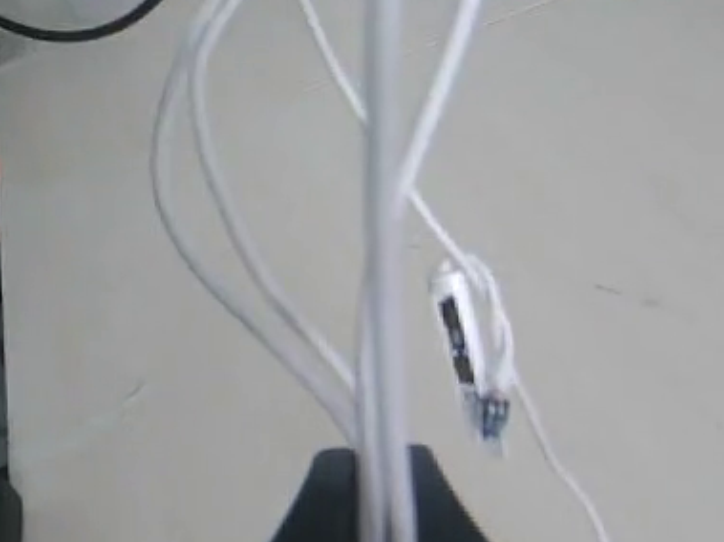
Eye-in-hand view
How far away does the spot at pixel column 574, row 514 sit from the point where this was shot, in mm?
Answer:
431
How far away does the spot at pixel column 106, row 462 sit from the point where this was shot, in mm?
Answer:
521
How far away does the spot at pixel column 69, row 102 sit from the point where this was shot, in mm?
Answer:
910
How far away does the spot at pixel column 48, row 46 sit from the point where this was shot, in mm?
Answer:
1034
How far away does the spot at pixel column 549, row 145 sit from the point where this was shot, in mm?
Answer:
666
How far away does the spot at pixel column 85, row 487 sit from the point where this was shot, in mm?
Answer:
511
